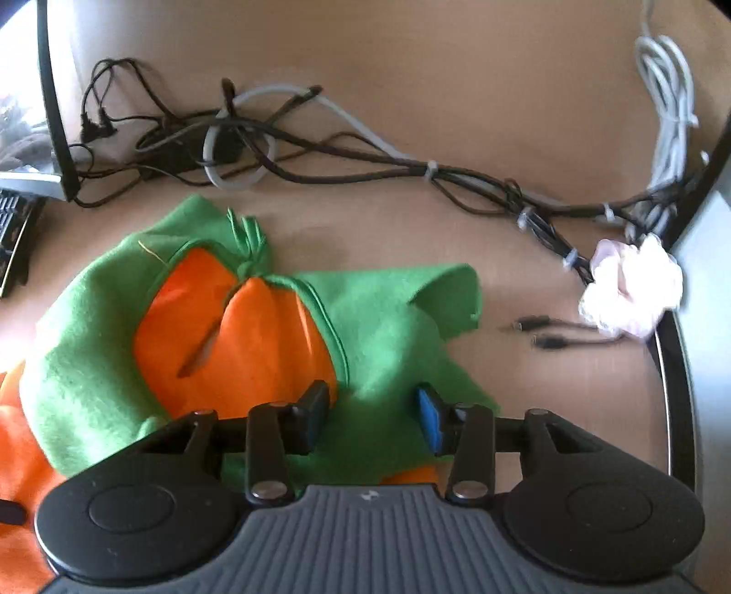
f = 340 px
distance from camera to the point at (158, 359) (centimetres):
15.0
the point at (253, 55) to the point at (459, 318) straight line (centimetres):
26.5
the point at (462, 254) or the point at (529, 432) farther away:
point at (462, 254)
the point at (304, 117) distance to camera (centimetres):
25.2
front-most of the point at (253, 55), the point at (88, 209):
point at (253, 55)
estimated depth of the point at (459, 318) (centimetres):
18.2
